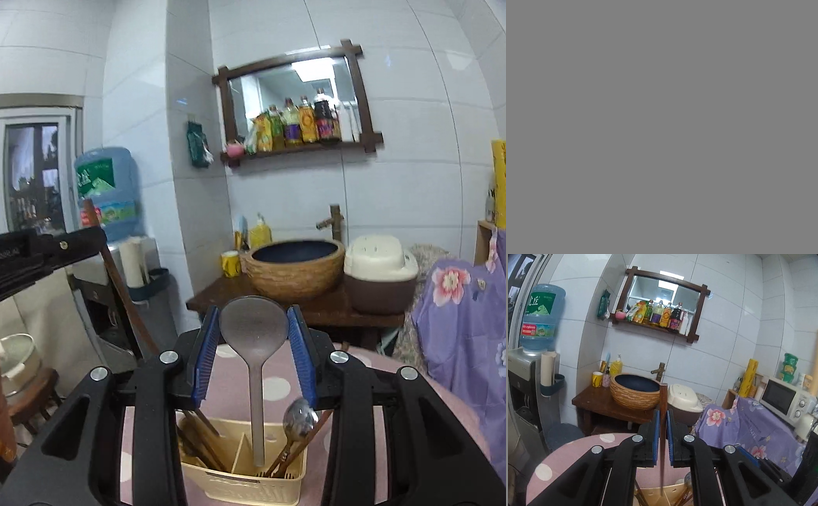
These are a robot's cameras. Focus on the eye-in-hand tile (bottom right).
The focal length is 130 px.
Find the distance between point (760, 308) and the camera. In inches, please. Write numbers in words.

forty-one inches

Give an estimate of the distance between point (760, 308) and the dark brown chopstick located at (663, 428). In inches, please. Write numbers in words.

sixty-six inches

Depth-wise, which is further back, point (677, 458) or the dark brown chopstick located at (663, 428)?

the dark brown chopstick located at (663, 428)

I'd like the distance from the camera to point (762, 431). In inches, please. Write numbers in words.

twenty-six inches

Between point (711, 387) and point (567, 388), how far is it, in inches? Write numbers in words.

forty-nine inches

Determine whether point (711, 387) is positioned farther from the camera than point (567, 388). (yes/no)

yes

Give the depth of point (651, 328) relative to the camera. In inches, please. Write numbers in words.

forty inches

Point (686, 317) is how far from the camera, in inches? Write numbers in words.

thirty-eight inches

